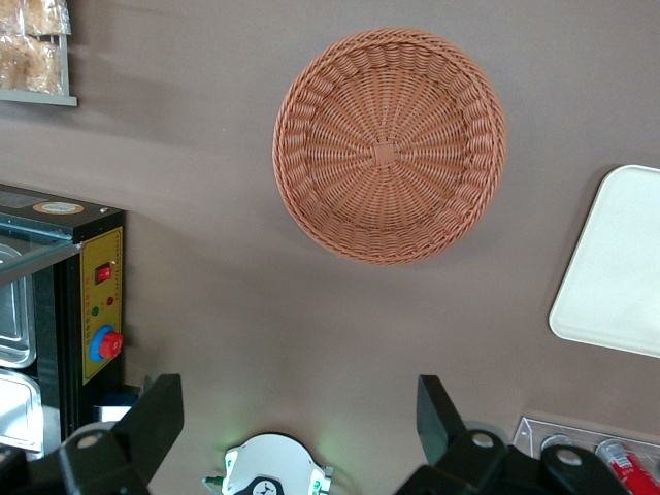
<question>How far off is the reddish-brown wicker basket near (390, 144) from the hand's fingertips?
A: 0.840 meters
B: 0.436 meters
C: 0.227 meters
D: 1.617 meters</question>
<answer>B</answer>
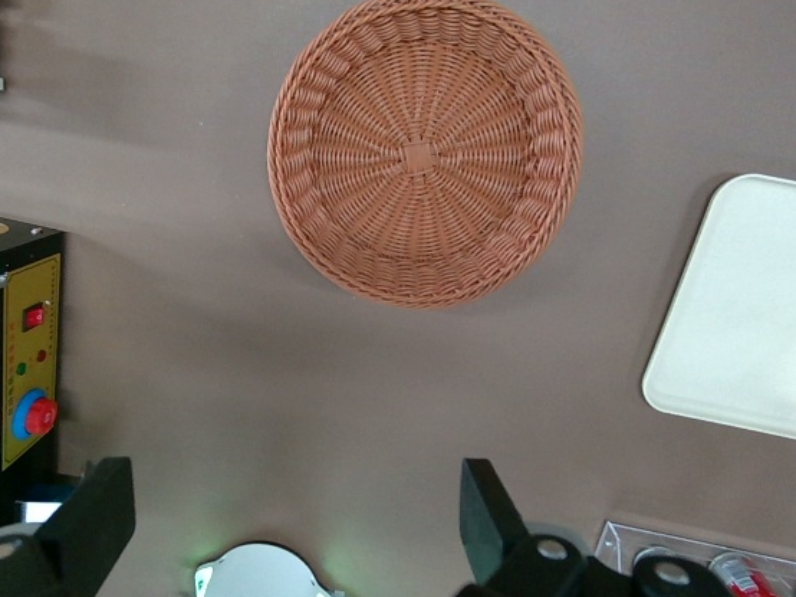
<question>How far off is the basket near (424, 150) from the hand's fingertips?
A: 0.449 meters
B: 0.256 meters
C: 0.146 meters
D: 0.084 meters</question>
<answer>A</answer>
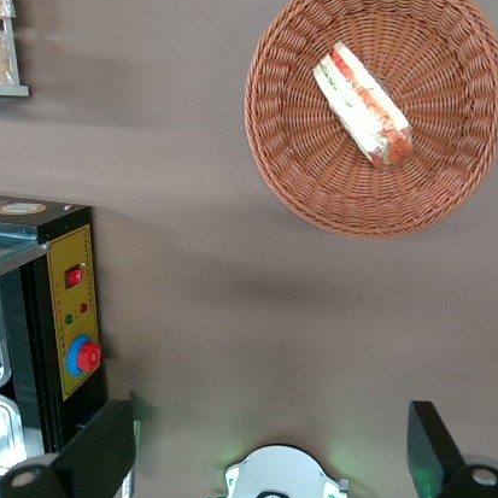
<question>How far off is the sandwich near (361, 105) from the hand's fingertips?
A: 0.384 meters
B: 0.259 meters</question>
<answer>A</answer>
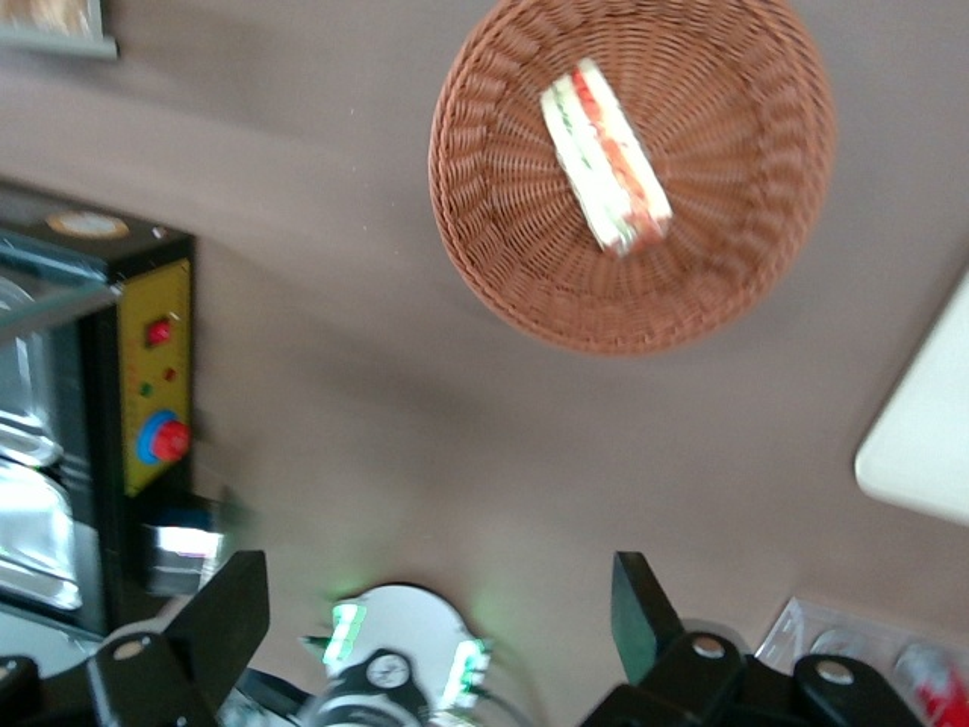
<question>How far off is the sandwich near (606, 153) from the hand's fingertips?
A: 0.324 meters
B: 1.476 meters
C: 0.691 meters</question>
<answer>A</answer>
